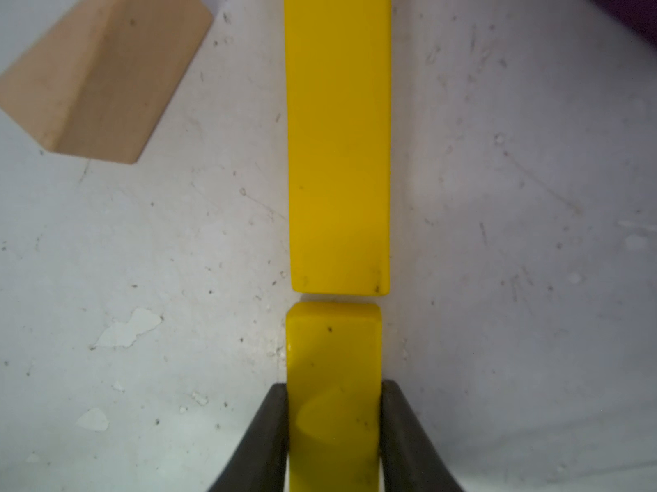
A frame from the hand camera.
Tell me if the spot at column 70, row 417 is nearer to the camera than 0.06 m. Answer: no
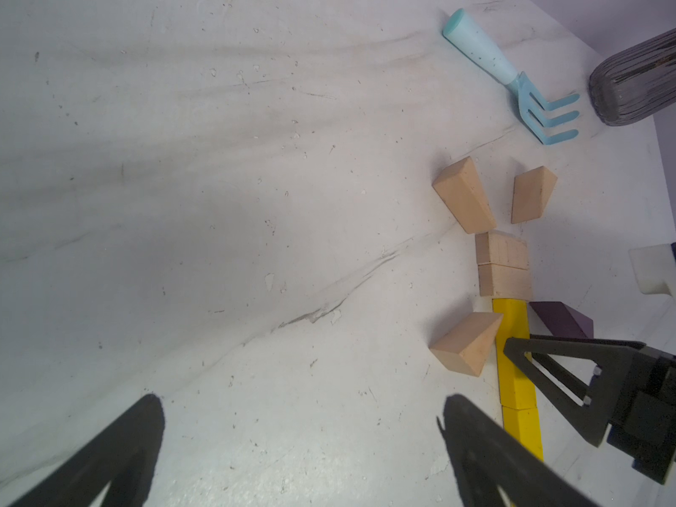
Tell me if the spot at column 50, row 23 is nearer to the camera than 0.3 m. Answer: yes
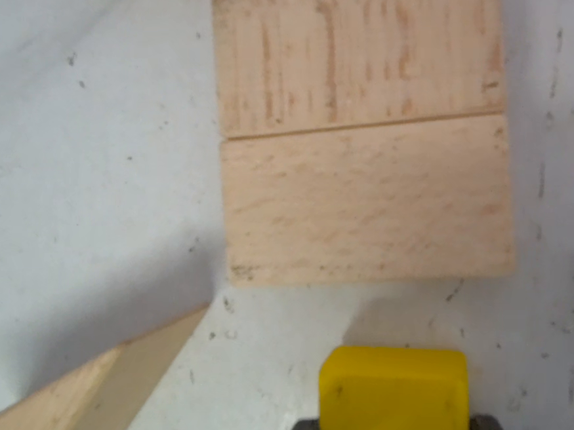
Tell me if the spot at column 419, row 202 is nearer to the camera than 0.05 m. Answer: no
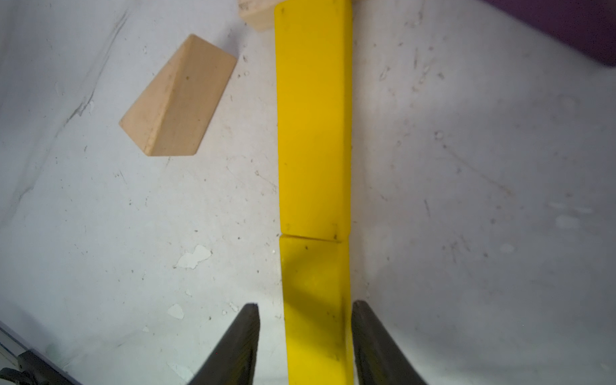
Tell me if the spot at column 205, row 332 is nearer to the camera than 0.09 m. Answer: no
